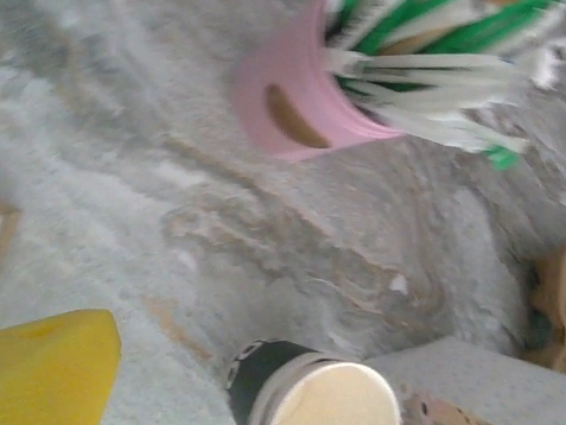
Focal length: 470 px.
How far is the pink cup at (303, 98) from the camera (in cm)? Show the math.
Actual size ≈ 8.8 cm
Edges: (269, 39), (334, 150)
Apparent size = √((334 - 269)² + (150 - 39)²) = 129 px
Depth = focal length × actual size / apparent size = 470 × 8.8 / 129 = 32.1 cm
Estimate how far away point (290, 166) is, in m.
0.404
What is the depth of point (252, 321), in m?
0.373
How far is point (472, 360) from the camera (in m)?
0.379
